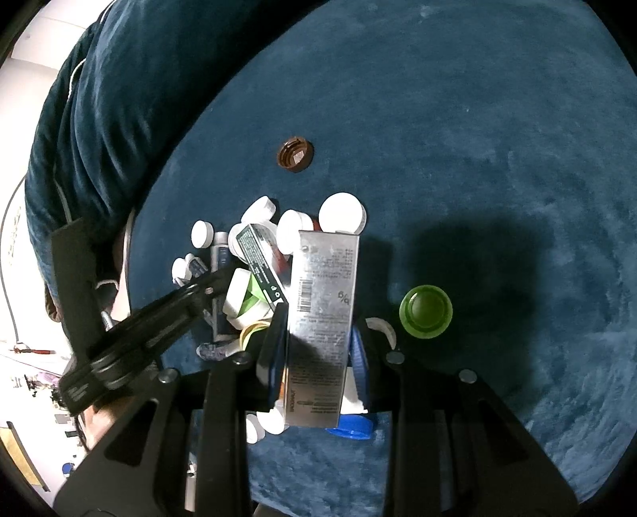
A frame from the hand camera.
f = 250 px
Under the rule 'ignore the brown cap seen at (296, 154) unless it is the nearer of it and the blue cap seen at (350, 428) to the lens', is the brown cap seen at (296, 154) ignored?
yes
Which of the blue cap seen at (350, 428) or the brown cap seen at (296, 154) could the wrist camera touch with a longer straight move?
the brown cap
